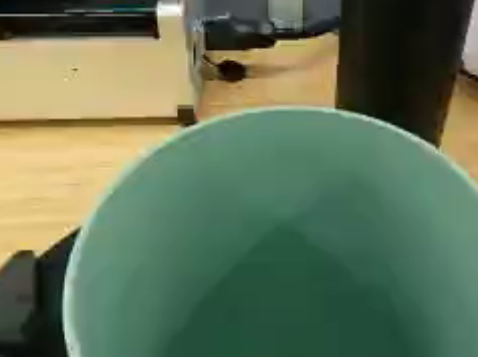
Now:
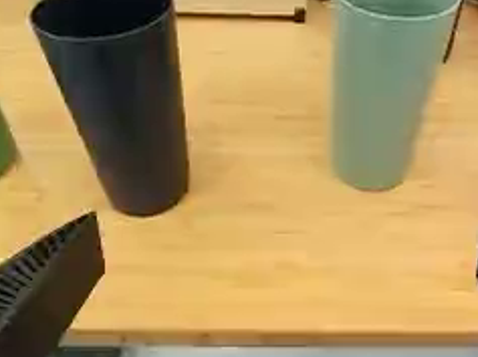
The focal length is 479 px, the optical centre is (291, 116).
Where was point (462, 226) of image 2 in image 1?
out of view
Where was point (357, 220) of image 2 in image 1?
out of view
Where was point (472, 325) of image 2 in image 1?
out of view
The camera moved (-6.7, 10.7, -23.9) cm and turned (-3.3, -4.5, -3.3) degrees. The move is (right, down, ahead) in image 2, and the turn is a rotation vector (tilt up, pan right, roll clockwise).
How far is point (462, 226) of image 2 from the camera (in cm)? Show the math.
In image 1: out of view, so can't triangulate
Depth: about 38.5 cm
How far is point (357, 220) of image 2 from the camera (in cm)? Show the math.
In image 1: out of view, so can't triangulate
Depth: about 38.9 cm
